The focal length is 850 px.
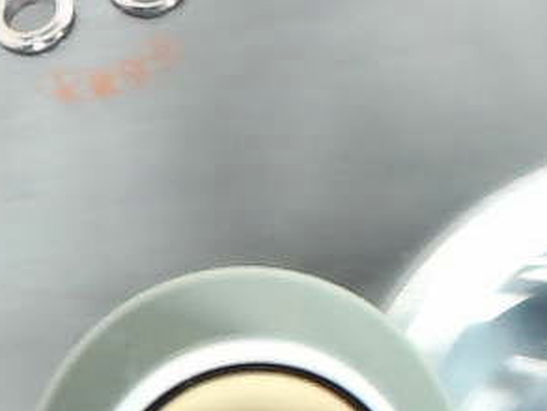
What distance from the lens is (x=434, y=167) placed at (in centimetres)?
40.9

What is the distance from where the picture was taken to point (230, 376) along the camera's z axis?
105 mm

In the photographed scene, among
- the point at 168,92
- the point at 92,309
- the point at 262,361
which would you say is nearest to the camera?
the point at 262,361

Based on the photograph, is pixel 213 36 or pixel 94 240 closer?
pixel 94 240

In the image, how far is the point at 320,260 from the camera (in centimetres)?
40.1

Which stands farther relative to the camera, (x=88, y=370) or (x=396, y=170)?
(x=396, y=170)

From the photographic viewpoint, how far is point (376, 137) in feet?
1.361

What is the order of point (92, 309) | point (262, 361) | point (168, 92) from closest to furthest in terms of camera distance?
point (262, 361)
point (92, 309)
point (168, 92)

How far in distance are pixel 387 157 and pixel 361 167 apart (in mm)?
13

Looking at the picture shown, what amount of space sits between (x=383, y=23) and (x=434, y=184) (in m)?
0.085

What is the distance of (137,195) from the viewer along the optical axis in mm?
411

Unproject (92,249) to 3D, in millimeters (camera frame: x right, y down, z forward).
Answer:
(-87, 21, 404)

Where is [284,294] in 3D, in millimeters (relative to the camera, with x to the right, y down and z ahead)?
(2, 14, 131)

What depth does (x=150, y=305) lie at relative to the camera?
0.421ft

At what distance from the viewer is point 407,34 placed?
42.5cm

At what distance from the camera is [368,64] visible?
1.394 feet

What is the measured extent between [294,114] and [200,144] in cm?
4.8

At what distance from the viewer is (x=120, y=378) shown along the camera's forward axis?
0.124 m

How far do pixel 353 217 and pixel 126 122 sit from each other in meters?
0.121

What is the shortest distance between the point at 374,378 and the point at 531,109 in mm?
313

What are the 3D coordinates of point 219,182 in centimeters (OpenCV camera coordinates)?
(-2.6, -1.1, 41.2)

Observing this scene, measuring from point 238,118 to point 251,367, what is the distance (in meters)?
0.321
